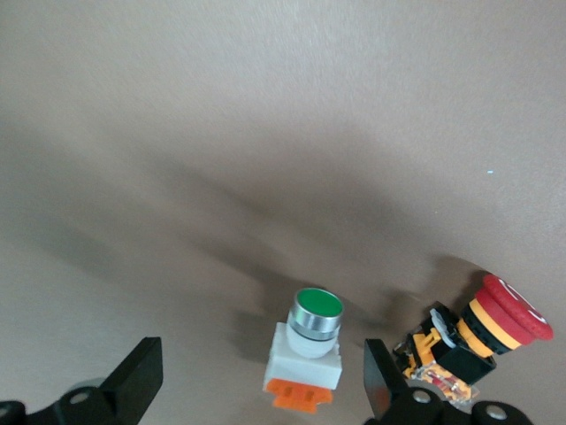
farther from camera (the spot at pixel (103, 289) vs the spot at pixel (269, 126)):
the spot at pixel (103, 289)
farther from camera (the spot at pixel (157, 356) vs the spot at pixel (60, 107)):
the spot at pixel (60, 107)
farther from camera (the spot at pixel (65, 166) vs the spot at pixel (128, 382)):
the spot at pixel (65, 166)
real distance the spot at pixel (340, 256) to the spot at pixel (65, 166):
6 inches
camera-to-spot at pixel (340, 256) distance:
7 inches
true distance the spot at pixel (269, 126) to the spot at pixel (128, 382):
5 inches
